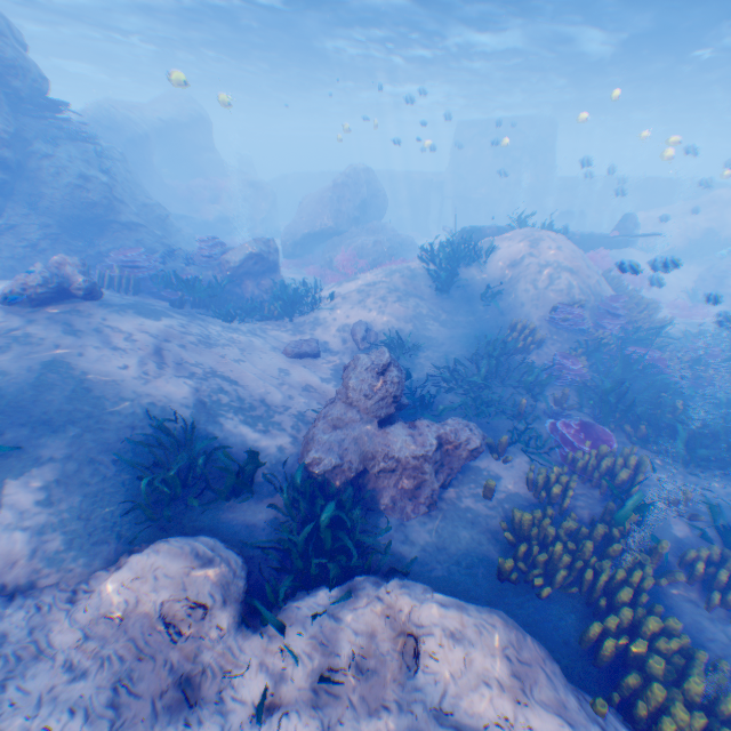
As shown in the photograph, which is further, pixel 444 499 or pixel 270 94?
pixel 270 94

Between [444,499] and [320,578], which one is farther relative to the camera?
[444,499]

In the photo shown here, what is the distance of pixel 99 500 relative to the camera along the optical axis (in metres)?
5.41

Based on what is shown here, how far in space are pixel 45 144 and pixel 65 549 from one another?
1489 centimetres

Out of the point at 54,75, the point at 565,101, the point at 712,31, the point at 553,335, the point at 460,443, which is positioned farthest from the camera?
the point at 54,75

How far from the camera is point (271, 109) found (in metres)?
50.3

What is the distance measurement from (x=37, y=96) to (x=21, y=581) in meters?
16.9

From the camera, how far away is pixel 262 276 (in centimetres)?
1525

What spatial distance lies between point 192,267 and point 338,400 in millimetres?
10122

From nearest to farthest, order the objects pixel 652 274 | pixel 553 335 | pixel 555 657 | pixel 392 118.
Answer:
pixel 555 657, pixel 553 335, pixel 652 274, pixel 392 118

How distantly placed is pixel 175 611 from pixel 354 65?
1377 inches

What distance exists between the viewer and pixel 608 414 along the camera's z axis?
8.86m

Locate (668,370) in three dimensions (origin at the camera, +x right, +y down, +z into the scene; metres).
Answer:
(9.38, 0.16, 11.30)

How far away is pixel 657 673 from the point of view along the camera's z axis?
4094 millimetres

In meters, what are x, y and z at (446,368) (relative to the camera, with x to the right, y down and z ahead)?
(2.42, 0.09, 10.98)

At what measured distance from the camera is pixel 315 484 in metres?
6.72

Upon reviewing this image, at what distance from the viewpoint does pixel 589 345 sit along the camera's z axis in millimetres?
12344

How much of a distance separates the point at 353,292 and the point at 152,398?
26.2 feet

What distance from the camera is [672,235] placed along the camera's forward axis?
2538cm

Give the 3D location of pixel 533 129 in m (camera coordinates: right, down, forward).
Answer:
(15.83, -22.16, 34.34)

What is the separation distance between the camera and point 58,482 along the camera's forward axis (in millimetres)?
5422

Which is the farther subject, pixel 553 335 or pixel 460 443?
pixel 553 335

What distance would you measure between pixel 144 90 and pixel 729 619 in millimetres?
61318
